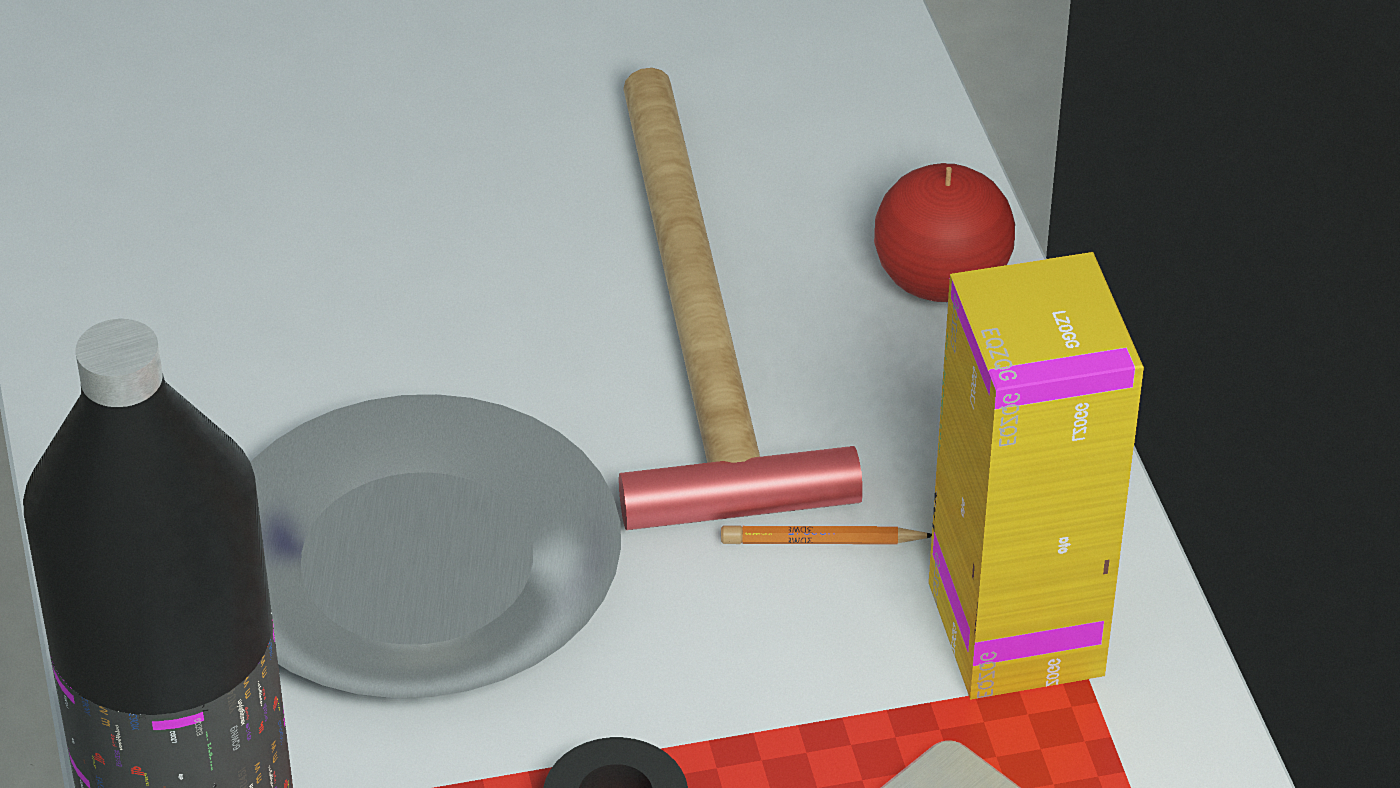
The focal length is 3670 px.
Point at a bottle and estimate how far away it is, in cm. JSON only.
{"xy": [154, 583], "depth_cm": 136.3}
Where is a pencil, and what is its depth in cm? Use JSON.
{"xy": [819, 534], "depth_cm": 168.5}
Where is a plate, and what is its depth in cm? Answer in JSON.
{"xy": [430, 544], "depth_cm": 168.4}
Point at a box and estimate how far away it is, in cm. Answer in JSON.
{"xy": [1032, 472], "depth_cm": 152.5}
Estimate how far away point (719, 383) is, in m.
1.73
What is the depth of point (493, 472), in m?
1.71
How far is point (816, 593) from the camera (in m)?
1.67
